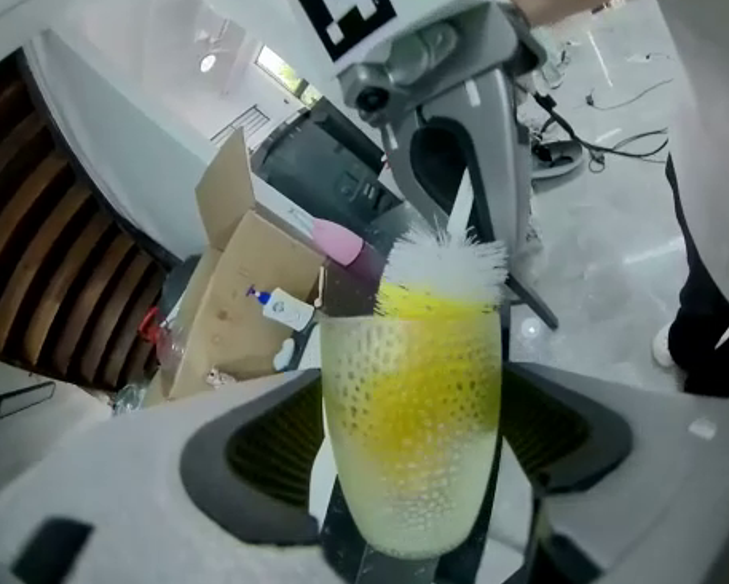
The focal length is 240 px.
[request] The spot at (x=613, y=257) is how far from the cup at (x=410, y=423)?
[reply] Best guess: 123.2 cm.
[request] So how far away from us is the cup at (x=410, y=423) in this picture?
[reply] Somewhere near 9.1 cm.
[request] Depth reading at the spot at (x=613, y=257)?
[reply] About 70.9 cm.
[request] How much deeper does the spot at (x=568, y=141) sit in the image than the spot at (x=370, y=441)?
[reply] That's about 89.1 cm.
